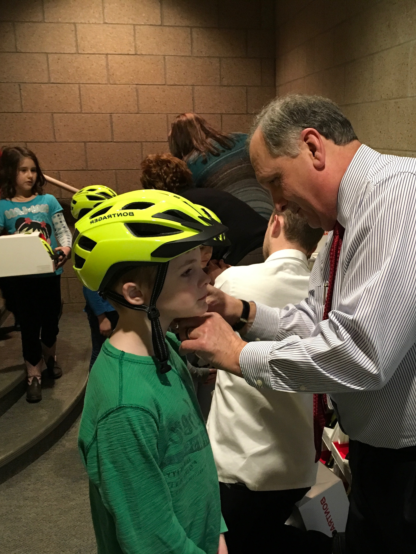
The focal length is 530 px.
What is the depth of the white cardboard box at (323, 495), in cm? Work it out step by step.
Opposite edges: (321, 462), (321, 532)
Real size: about 28.6 cm
Size in pixels = 532 - 462 = 70 px
Distance = focal length * real size / size in pixels = 530 * 28.6 / 70 = 216.5 cm
